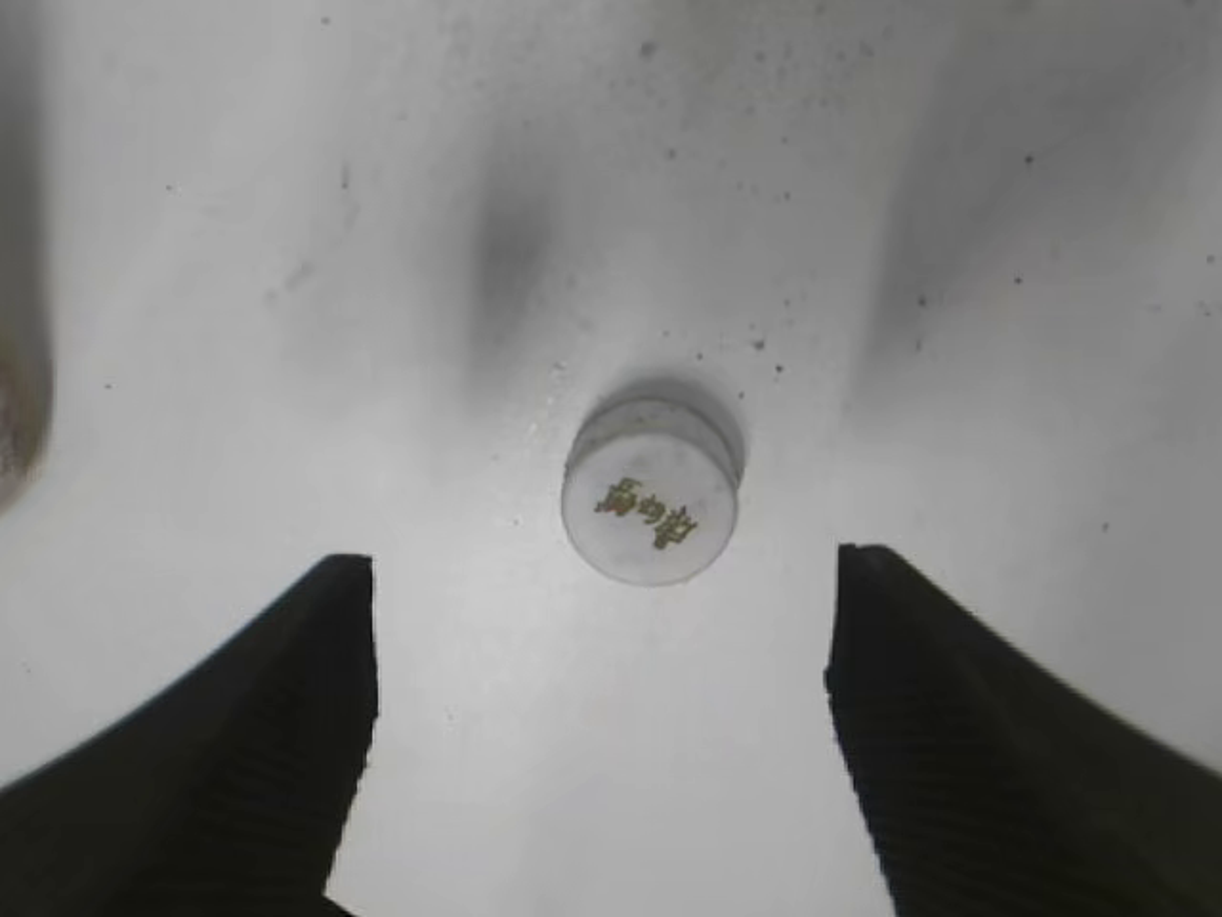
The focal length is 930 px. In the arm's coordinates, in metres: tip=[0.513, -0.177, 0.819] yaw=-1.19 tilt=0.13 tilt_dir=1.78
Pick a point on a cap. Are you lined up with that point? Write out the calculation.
Cap: pixel (652, 501)
Spot straight below the gripper: (626, 509)
Error right in the image: about 0.004 m
Error up in the image: about 0.002 m
Image right, in the arm's axes = (cos(yaw), sin(yaw)) = (cos(-1.19), sin(-1.19)) = (0.372, -0.928)
Image up, in the arm's axes = (-sin(yaw), cos(yaw)) = (0.928, 0.372)
Move = error right * image right + error up * image up = 0.004 * (0.372, -0.928) + 0.002 * (0.928, 0.372) = (0.003, -0.003) m
New position = tip + move = (0.513, -0.177) + (0.003, -0.003) = (0.516, -0.180) m
Length of the move = sqrt(0.003^2 + (-0.003)^2) = 0.004 m
Lined up (within 0.02 m)? 0.004 < 0.02, so yes
